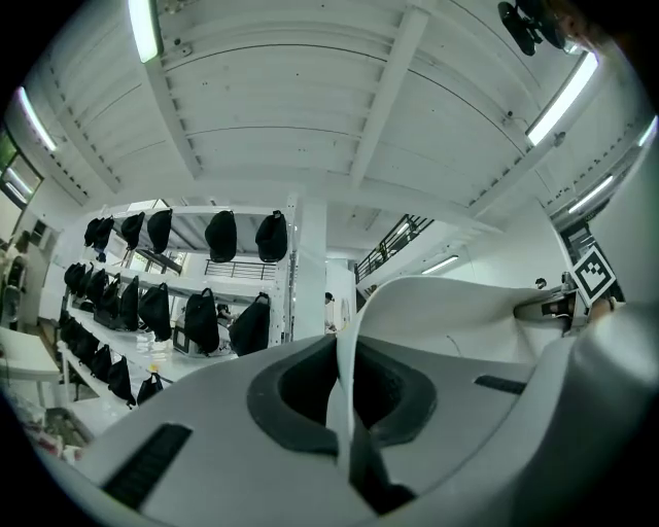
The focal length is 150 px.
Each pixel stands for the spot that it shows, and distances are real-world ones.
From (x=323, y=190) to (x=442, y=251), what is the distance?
11.305 ft

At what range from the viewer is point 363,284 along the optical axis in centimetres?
622.8

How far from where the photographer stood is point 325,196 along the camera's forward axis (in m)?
1.521

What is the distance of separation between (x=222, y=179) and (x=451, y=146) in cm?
247.3

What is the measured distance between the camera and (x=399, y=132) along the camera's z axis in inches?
45.25

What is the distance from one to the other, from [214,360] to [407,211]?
2362 mm

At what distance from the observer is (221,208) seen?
701mm

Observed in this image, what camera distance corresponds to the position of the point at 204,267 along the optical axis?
5789mm

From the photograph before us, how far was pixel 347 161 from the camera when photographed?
59.24 inches

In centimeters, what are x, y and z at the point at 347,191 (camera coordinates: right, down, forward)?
(16.2, -75.4, 160.5)

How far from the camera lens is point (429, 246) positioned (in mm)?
2901

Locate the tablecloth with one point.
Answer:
(463, 309)

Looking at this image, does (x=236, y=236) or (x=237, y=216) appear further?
(x=237, y=216)

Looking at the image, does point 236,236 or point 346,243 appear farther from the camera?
point 346,243

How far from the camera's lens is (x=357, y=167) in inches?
55.31

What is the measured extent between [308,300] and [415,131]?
178.8cm

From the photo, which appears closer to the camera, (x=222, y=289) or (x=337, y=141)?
(x=222, y=289)

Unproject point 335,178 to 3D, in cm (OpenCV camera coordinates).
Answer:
(2.9, -92.7, 162.2)
